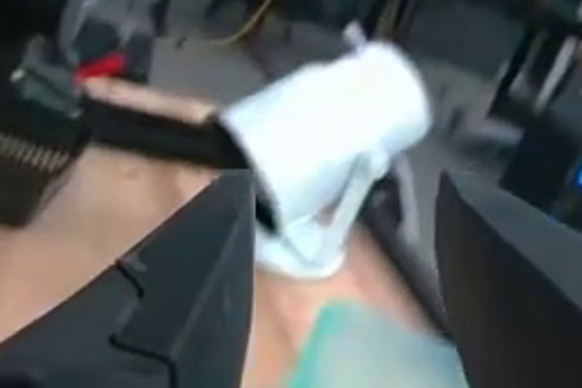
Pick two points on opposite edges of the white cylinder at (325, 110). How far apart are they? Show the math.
Actual size ≈ 8.3 cm
Endpoints: (303, 69), (356, 165)
Apparent size = √((356 - 303)² + (165 - 69)²) = 110 px
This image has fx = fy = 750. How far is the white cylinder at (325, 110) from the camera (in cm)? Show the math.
Distance = focal length × actual size / apparent size = 750 × 8.3 / 110 = 56.6 cm
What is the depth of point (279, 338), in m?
0.492
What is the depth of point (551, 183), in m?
3.327
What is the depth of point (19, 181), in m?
0.497
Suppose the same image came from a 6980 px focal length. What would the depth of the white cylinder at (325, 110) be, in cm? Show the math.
Distance = focal length × actual size / apparent size = 6980 × 8.3 / 110 = 526.7 cm
